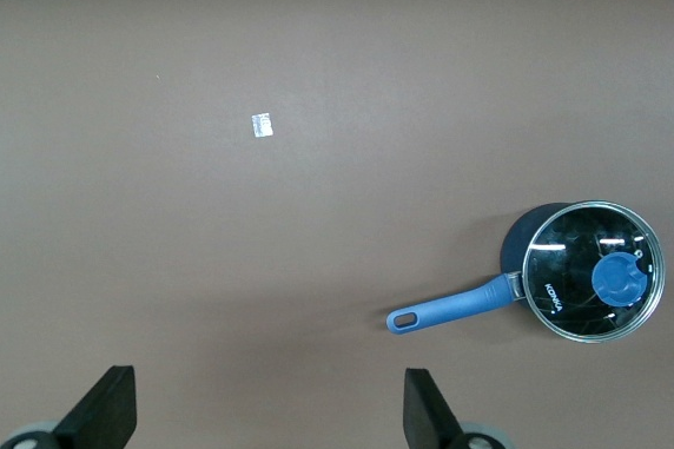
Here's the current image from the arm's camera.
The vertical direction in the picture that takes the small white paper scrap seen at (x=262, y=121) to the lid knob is down.
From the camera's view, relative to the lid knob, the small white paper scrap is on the left.
